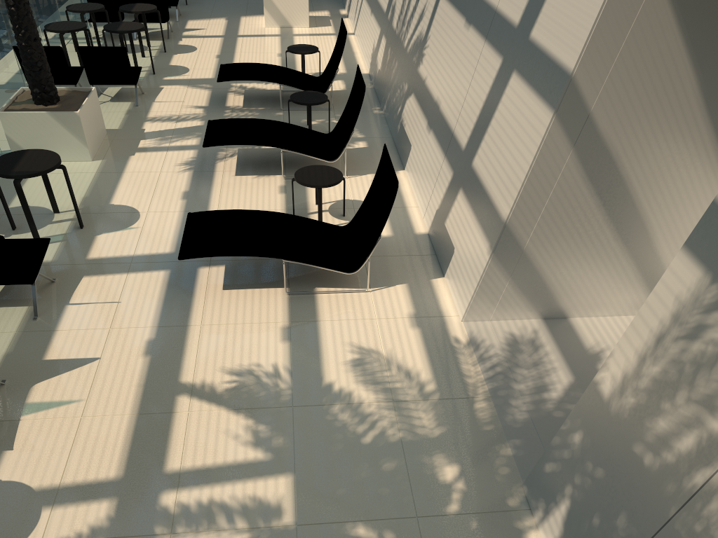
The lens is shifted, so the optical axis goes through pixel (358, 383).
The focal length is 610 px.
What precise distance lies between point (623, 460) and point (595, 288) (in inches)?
110

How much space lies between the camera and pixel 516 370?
17.5ft

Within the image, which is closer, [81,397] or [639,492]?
[639,492]

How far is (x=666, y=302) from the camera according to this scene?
3204 millimetres

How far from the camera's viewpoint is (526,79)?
16.7 feet

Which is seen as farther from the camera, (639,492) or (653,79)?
(653,79)

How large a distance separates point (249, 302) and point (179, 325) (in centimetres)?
71

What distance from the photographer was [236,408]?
16.1 feet

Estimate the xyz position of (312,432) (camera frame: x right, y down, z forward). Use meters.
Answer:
(-0.36, 0.39, 4.73)

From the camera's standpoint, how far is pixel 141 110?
384 inches

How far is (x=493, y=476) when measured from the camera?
4468 mm

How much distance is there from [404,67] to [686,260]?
7.24m

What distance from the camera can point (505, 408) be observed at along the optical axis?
5.00 metres

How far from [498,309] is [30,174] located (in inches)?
191

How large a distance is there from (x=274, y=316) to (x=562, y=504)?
317 cm

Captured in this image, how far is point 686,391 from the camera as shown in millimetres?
2996

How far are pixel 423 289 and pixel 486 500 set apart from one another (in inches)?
104

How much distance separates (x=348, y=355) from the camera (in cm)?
542

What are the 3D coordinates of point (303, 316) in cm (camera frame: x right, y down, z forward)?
(-52, -63, 583)

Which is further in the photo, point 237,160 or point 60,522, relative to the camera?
point 237,160

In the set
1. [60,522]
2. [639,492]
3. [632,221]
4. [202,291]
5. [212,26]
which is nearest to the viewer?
[639,492]

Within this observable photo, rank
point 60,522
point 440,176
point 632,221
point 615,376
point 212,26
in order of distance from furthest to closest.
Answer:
point 212,26 > point 440,176 > point 632,221 > point 60,522 > point 615,376

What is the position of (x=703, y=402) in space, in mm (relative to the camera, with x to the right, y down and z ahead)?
(1628, 94, 2887)
